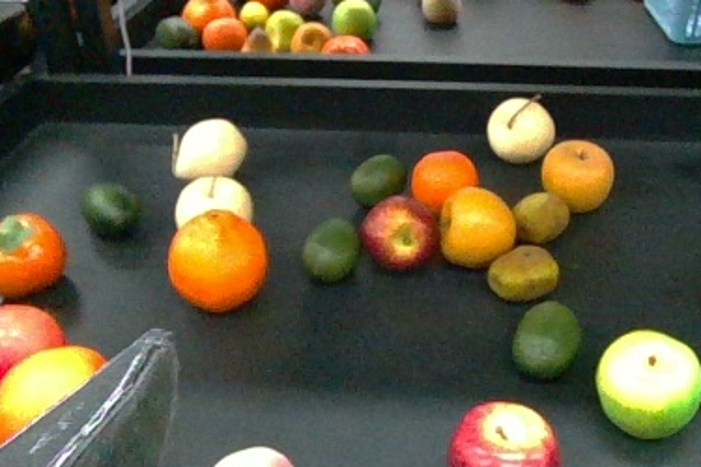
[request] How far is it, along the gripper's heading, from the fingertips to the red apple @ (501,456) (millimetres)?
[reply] About 279 mm.
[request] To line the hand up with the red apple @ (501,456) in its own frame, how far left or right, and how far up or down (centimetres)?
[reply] The sideways and vertical offset from the gripper's axis to the red apple @ (501,456) is 5.3 cm to the right and 34.5 cm down.
